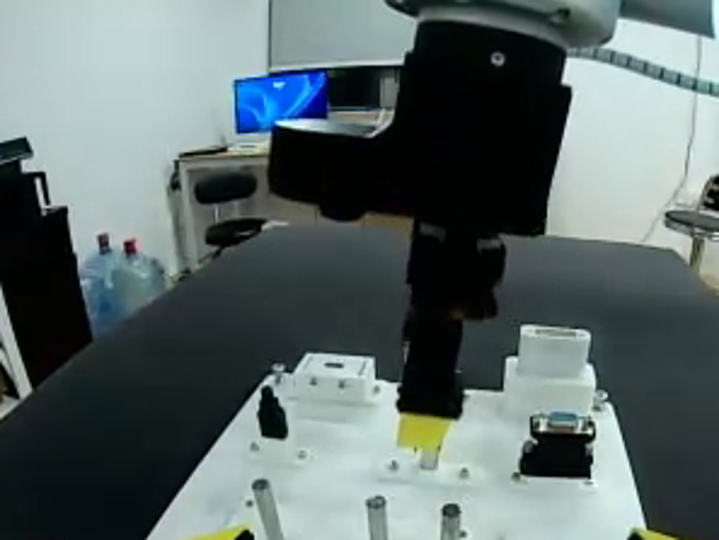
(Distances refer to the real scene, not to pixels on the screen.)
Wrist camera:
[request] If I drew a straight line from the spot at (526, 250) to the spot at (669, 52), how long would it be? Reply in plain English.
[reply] About 280.7 cm.
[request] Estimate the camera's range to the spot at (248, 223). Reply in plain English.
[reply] 222.2 cm.
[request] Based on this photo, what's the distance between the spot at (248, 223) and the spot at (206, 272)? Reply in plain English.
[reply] ~159.2 cm
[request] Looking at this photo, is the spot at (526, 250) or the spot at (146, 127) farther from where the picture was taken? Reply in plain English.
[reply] The more distant is the spot at (146, 127).
